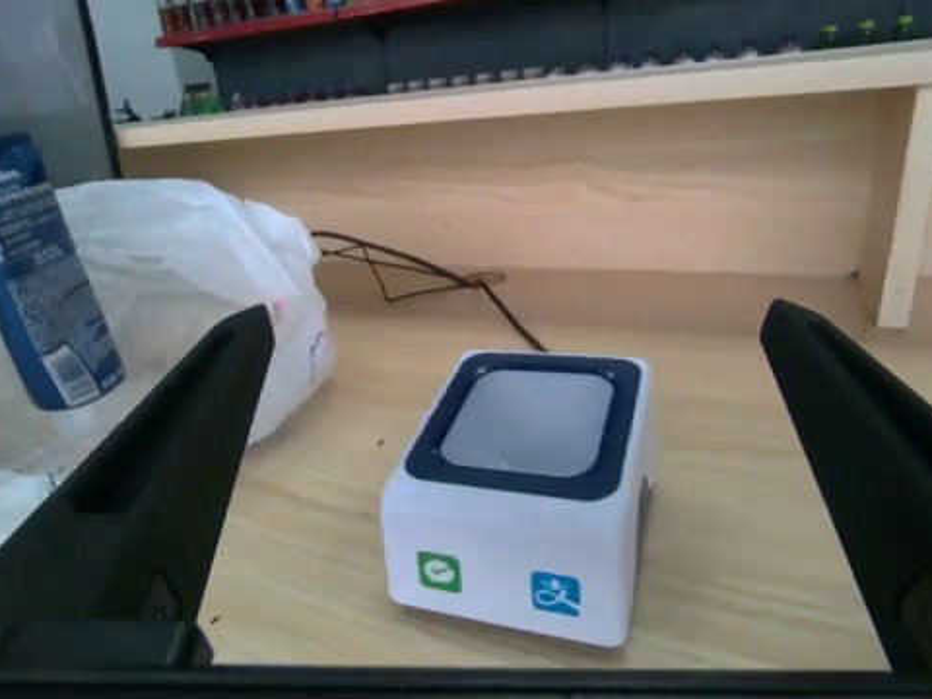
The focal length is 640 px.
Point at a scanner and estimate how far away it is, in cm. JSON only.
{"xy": [525, 494], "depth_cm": 23.3}
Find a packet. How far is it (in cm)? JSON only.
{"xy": [24, 263], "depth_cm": 37.4}
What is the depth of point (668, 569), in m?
0.270
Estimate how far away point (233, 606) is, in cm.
27.7
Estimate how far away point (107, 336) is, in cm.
43.5
